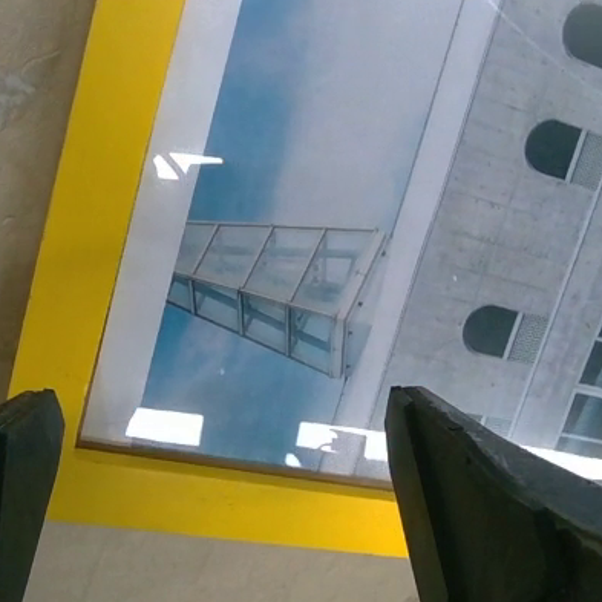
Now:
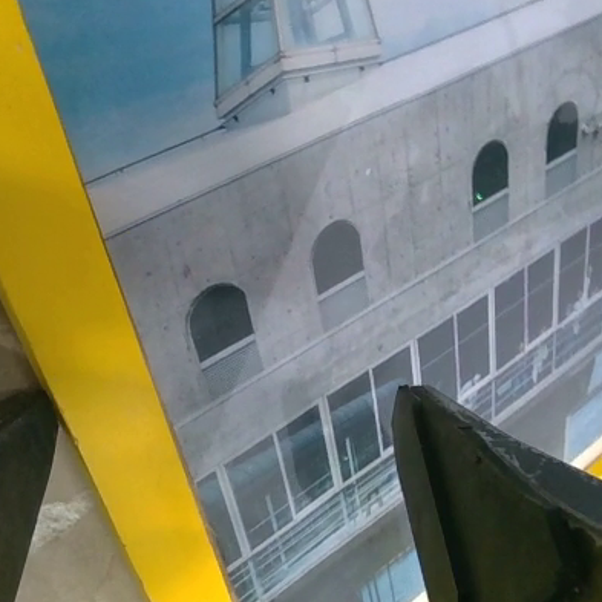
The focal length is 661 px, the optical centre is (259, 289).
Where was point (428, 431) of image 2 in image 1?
on the gripper
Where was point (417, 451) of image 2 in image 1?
on the gripper
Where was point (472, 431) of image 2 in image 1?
on the gripper
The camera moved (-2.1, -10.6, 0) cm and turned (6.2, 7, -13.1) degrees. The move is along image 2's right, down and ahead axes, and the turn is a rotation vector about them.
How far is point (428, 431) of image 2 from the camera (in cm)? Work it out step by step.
Same point in image 1: it moves with the camera, so can't triangulate
Depth by eye ≈ 13.2 cm
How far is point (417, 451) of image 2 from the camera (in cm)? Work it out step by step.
Same point in image 1: it moves with the camera, so can't triangulate
Depth by eye ≈ 13.9 cm
